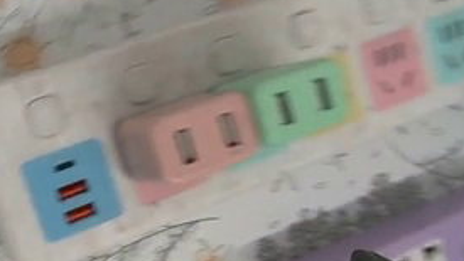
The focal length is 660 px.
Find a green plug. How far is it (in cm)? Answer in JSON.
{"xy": [304, 101], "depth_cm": 24.9}
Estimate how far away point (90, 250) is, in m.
0.271
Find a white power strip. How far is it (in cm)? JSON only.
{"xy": [122, 85], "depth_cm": 27.0}
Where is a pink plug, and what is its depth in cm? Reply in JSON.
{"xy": [189, 135], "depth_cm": 23.3}
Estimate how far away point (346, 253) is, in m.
0.325
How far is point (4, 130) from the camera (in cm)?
25.5
